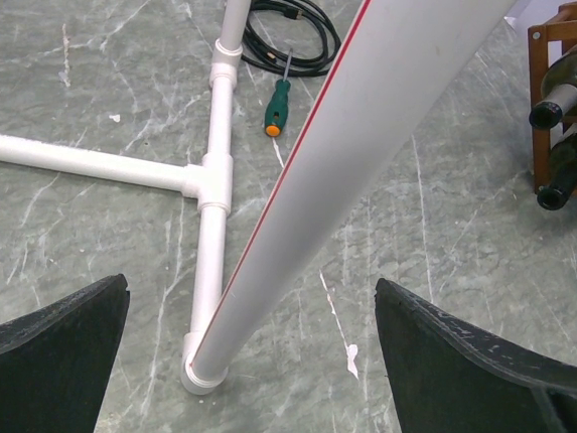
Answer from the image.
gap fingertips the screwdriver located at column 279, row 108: 16.4 inches
